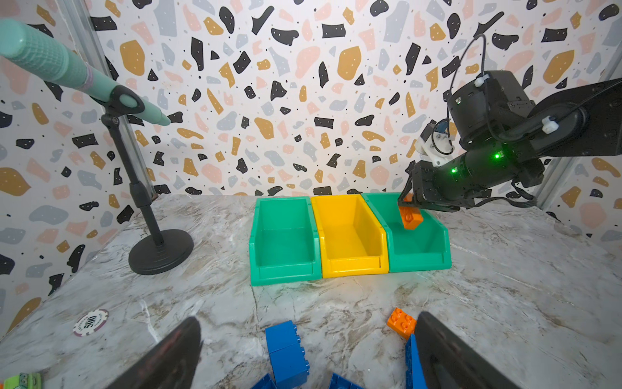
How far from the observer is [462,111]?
28.7cm

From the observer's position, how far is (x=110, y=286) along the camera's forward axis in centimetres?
37.3

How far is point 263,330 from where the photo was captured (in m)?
0.32

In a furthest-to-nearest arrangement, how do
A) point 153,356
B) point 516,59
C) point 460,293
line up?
point 516,59 > point 460,293 > point 153,356

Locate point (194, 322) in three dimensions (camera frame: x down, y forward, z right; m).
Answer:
(0.046, 0.089, -0.046)

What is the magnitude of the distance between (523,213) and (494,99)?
1.772ft

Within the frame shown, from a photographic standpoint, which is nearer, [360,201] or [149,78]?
[360,201]

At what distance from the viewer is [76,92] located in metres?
0.46

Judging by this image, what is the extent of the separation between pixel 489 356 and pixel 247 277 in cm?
38.2

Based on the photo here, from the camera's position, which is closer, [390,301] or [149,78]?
[390,301]

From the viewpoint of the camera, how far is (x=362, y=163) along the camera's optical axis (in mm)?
642

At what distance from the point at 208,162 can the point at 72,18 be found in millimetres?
365

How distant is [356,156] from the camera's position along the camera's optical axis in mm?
632

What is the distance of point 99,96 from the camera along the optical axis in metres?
0.31

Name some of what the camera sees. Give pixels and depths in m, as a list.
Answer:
- blue lego (286,349): 0.275 m
- orange lego (411,217): 0.430 m

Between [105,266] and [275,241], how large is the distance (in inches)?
12.57

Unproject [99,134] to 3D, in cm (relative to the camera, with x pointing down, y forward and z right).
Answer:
(-15.3, 51.6, -49.4)

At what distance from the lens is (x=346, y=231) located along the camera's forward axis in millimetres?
510
